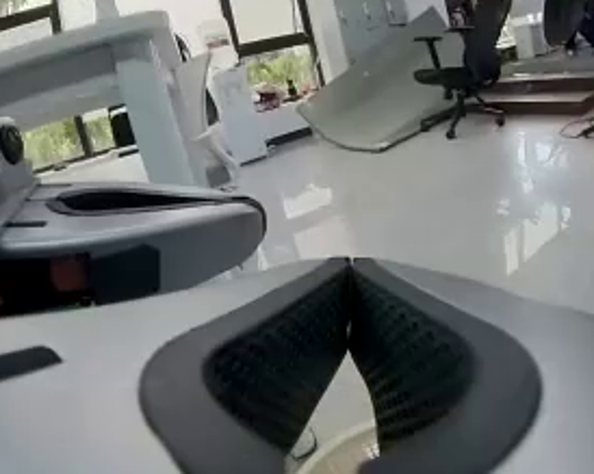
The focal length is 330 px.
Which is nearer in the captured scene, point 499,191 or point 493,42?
point 499,191

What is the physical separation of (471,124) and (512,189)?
1.182 meters

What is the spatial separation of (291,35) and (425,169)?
8.268 ft

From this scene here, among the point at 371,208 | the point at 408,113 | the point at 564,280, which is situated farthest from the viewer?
the point at 408,113

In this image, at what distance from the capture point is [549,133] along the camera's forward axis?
1537 mm

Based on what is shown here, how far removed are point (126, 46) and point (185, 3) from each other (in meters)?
3.341

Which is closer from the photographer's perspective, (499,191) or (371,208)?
(499,191)

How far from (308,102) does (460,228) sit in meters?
2.003

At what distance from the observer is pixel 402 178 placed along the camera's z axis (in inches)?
67.51

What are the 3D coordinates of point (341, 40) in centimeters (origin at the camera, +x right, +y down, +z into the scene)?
(38.5, -182.8, 268.7)

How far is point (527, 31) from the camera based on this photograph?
94.66 inches

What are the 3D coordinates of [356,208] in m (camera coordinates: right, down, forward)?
(0.283, -0.127, 1.593)

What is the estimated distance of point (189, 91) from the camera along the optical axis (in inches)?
52.22

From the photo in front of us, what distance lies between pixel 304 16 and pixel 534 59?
2665 mm

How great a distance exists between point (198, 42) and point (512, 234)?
3.292 meters

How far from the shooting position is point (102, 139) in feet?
9.919

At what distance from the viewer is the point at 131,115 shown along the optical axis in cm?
37.0

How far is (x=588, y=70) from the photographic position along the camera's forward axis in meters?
1.714

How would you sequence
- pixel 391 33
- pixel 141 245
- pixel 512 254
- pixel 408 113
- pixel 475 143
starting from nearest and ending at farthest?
pixel 141 245, pixel 512 254, pixel 475 143, pixel 408 113, pixel 391 33

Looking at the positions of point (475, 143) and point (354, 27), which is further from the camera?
point (354, 27)

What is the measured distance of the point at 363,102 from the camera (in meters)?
2.668

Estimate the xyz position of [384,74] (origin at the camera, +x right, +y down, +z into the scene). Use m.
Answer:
(0.800, -1.463, 2.689)

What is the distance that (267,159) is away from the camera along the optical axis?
291.9 centimetres
